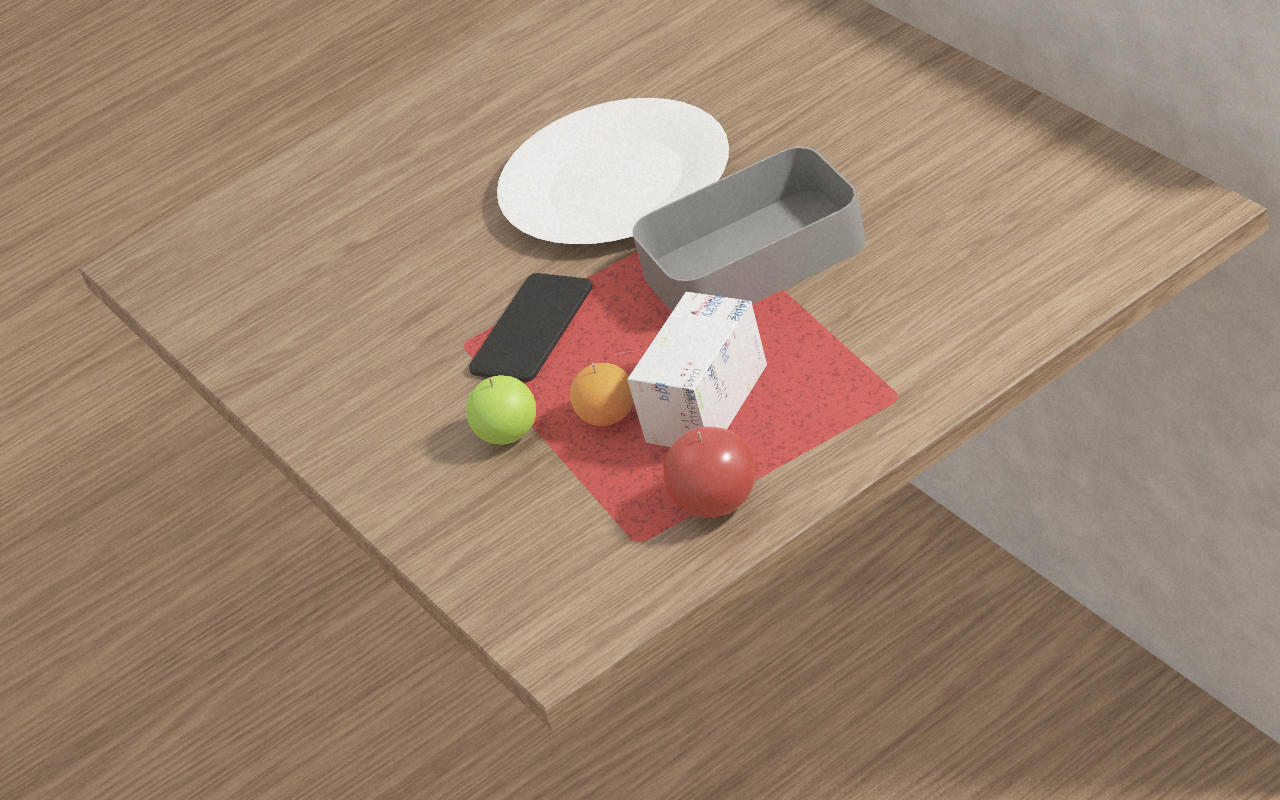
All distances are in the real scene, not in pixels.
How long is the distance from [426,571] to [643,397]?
0.826ft

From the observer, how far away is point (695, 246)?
8.441 ft

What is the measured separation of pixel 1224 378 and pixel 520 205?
2.570ft

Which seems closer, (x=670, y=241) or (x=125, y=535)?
(x=670, y=241)

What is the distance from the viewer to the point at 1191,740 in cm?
314.4

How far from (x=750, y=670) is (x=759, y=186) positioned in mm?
996

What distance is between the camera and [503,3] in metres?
4.790

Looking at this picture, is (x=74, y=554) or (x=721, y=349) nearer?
(x=721, y=349)

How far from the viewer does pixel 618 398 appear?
236.8 centimetres

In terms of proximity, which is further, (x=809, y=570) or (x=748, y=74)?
(x=809, y=570)

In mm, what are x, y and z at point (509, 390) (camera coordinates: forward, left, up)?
(2381, 122, 9)

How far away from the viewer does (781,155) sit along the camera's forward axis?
256.9 cm

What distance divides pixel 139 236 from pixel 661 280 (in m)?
0.660

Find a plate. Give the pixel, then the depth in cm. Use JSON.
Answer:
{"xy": [610, 168], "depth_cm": 270.4}

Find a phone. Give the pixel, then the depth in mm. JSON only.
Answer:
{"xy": [531, 327], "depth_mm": 2525}

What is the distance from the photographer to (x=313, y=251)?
2.718 meters

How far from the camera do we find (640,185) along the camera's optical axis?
2.670 meters

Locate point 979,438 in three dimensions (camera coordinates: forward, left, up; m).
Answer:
(3.335, -0.443, -0.050)

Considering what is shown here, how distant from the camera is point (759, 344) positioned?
2.395 metres
